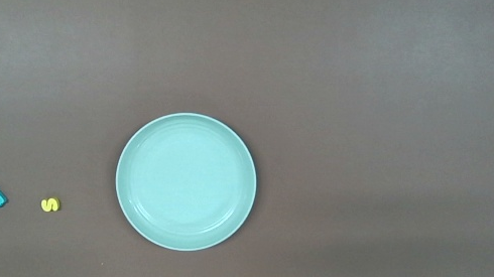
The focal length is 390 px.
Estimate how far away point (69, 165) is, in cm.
57.9
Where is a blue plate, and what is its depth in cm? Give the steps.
Location: (186, 181)
Edges: (116, 181), (255, 181)
Size in the image = 255 - 116 = 139 px
Physical size ≈ 19.7 cm
Distance from the camera = focal length × physical size / size in the image = 390 × 19.7 / 139 = 55.3 cm
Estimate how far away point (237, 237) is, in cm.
58.5
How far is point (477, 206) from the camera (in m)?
0.562
